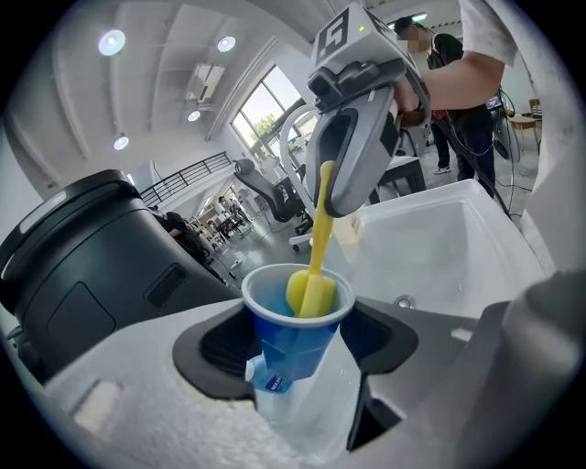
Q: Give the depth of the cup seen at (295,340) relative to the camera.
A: ~2.8 inches.
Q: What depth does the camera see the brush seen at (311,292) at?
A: ~3.9 inches.
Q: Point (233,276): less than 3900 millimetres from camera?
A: Yes.
